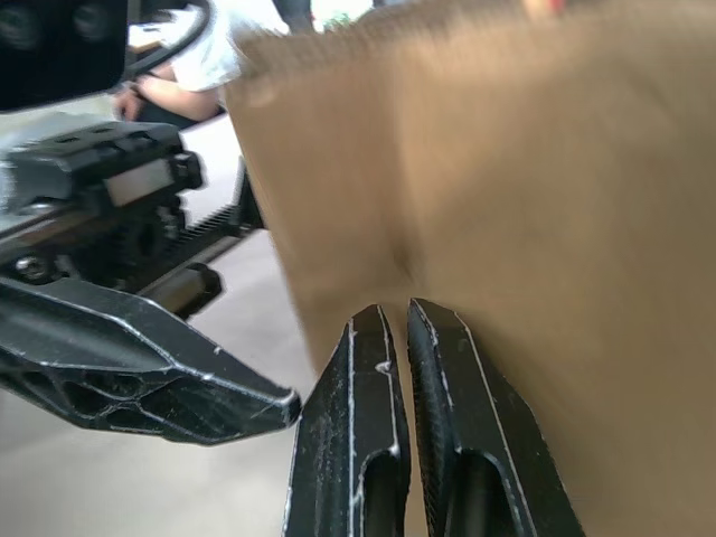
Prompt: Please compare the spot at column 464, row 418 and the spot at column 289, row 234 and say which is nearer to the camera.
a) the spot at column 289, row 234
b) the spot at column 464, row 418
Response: b) the spot at column 464, row 418

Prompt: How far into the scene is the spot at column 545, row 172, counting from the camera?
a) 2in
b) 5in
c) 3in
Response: c) 3in

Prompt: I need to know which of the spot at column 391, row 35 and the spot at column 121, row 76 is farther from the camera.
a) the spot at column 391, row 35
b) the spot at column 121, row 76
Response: b) the spot at column 121, row 76

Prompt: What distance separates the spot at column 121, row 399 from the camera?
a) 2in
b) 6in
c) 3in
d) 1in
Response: c) 3in

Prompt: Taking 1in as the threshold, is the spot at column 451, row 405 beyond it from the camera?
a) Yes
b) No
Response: a) Yes

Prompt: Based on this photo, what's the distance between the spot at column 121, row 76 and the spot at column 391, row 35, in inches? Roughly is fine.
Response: 3in.

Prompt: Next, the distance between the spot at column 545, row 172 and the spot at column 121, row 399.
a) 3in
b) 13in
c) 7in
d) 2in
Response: a) 3in

